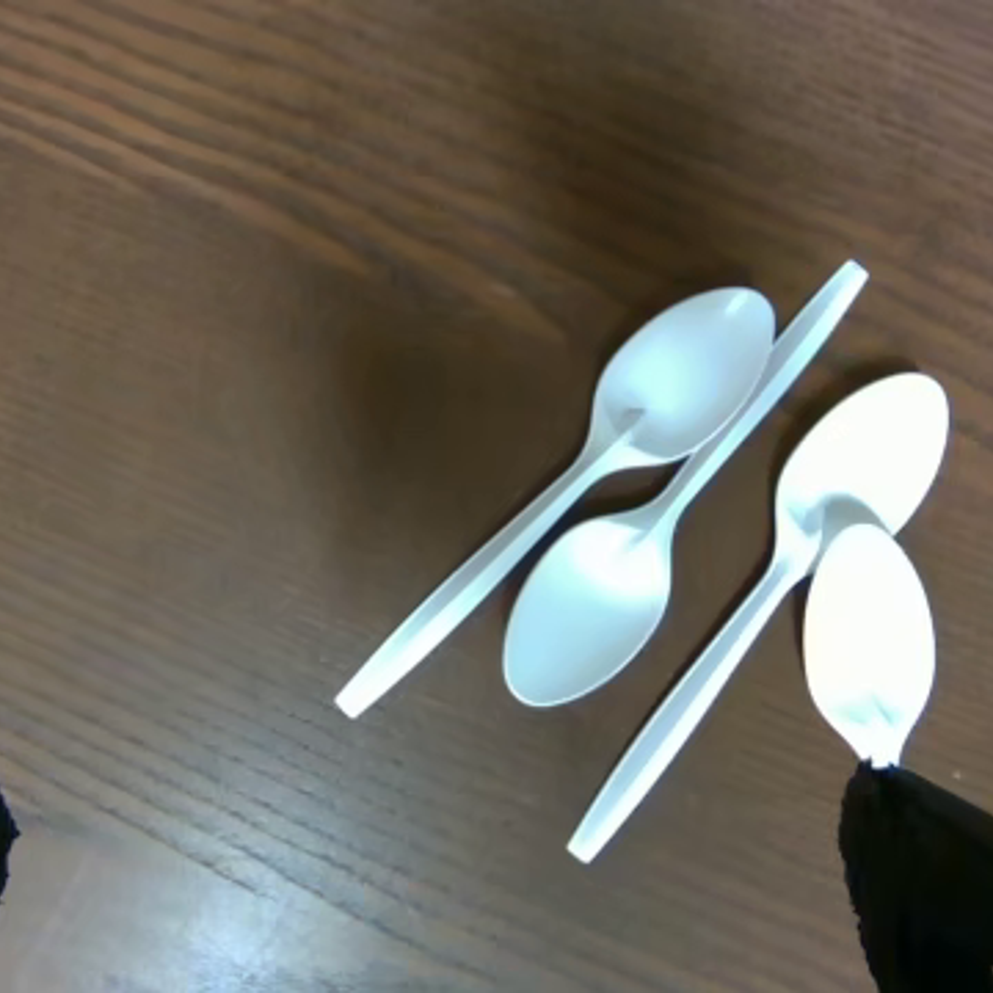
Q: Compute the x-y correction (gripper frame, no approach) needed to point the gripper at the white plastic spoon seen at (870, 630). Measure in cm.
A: Right by 13.0 cm and down by 7.3 cm
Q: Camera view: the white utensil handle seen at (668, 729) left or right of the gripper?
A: Right
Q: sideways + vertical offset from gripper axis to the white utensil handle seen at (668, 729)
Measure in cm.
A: Right by 7.4 cm and down by 10.0 cm
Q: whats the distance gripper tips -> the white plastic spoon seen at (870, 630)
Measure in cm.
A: Roughly 20.4 cm
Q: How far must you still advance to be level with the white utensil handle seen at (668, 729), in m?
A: Roughly 0.130 m
